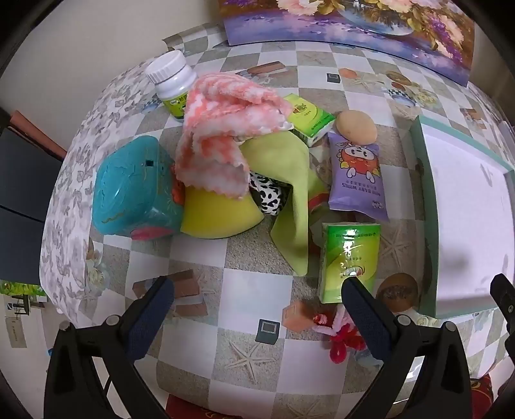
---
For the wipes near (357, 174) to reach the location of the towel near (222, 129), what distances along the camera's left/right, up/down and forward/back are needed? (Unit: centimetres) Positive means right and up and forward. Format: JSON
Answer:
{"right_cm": -11.9, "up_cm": 2.0, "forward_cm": -3.9}
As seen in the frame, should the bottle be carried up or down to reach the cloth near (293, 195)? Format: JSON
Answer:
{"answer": "down"}
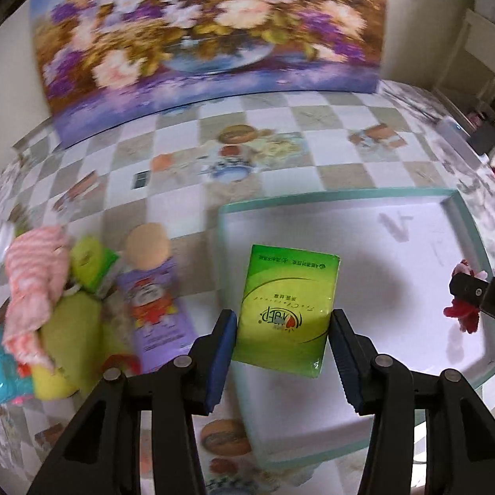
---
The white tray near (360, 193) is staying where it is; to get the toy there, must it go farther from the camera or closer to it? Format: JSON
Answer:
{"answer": "farther"}
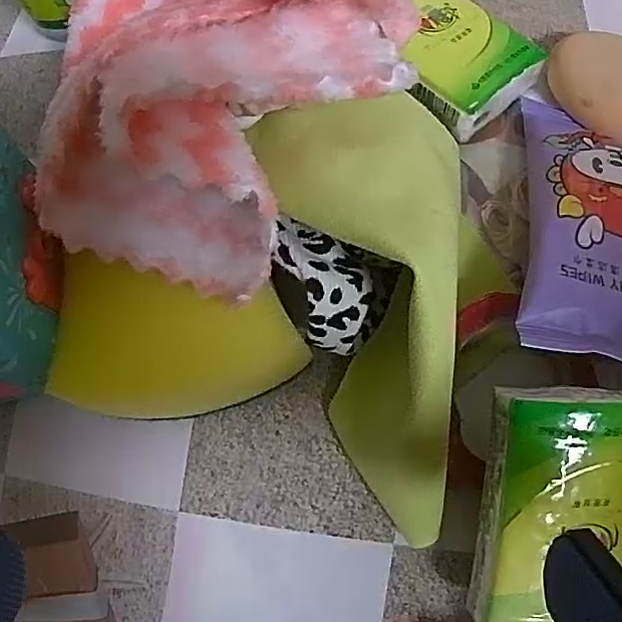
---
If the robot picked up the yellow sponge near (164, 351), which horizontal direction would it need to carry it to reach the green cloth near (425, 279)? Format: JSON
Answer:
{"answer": "right"}
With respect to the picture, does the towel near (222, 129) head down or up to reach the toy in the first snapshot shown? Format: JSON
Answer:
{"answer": "down"}
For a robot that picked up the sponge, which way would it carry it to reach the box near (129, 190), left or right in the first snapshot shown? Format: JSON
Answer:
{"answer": "left"}
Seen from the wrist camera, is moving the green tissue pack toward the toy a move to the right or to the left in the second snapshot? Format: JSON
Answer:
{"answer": "right"}
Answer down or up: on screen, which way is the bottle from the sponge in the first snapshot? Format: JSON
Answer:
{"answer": "up"}
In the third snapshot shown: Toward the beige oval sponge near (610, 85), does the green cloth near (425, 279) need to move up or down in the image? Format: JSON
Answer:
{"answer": "up"}
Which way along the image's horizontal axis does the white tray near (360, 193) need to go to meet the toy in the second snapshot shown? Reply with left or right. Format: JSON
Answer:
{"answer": "right"}
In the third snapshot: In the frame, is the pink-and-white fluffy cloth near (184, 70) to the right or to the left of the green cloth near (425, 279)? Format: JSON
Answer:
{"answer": "left"}
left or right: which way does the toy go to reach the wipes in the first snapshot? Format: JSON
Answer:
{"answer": "right"}
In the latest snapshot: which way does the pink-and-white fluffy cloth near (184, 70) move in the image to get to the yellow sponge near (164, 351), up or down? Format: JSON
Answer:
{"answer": "down"}
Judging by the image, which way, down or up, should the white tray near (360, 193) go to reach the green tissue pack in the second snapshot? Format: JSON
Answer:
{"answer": "down"}
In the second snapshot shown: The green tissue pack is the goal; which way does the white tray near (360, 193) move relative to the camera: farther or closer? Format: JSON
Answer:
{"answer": "closer"}
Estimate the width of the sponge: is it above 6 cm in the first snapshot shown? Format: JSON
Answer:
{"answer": false}
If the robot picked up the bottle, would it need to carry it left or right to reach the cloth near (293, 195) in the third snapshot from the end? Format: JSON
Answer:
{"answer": "right"}
